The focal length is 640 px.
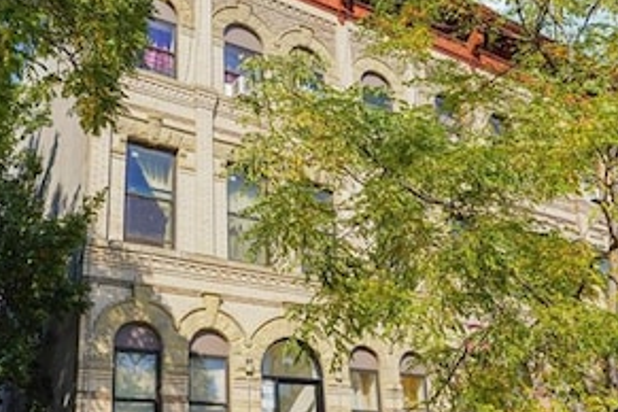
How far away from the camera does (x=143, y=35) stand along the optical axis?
8218 mm

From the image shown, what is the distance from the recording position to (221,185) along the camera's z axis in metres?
14.5

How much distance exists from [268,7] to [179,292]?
27.0 feet

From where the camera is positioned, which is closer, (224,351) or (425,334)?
(425,334)

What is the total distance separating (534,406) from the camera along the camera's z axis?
5730 millimetres

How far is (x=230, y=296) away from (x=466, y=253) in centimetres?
842

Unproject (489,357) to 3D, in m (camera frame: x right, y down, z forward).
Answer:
(1.72, 1.50, 6.35)

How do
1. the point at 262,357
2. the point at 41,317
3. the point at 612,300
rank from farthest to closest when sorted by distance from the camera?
the point at 262,357
the point at 41,317
the point at 612,300

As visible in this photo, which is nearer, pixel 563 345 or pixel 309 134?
pixel 563 345

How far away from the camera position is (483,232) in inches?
242

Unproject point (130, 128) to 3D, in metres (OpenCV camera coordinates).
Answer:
(-3.95, -1.67, 13.81)

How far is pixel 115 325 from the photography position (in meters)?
12.0

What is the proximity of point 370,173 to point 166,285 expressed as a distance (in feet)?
22.9

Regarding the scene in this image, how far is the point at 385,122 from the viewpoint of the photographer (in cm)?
682

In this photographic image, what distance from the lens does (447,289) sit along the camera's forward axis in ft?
20.5

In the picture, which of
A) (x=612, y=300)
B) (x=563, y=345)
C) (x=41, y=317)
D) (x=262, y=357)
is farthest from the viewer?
(x=262, y=357)

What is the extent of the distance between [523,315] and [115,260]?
862cm

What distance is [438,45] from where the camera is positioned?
19910 mm

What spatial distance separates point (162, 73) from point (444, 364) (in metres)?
10.5

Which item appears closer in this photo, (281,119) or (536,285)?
(536,285)

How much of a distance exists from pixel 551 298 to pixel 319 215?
8.61 ft

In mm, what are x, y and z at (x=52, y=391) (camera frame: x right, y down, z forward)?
(-5286, 3812, 12155)

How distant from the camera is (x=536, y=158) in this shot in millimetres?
6444
